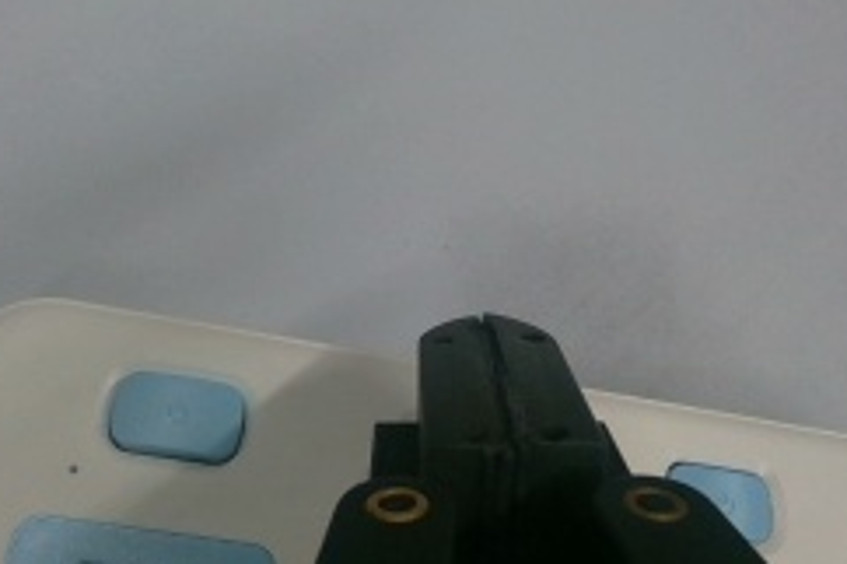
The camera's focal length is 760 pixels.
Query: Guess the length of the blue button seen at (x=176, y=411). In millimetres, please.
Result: 18 mm.
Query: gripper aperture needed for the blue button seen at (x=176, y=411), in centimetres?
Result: 1.2 cm.
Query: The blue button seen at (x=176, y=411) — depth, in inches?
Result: 4.2 in.
